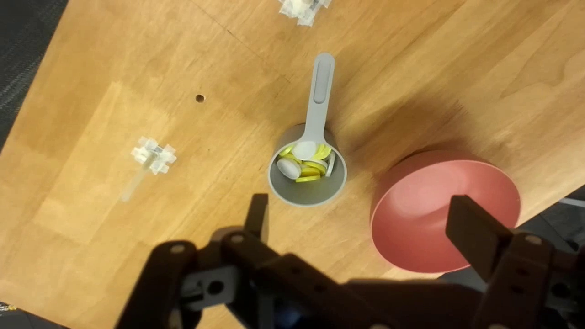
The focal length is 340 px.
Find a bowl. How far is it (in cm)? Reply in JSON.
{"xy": [420, 228], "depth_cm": 46.1}
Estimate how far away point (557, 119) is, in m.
0.390
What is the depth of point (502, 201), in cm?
39.0
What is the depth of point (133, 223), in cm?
47.6
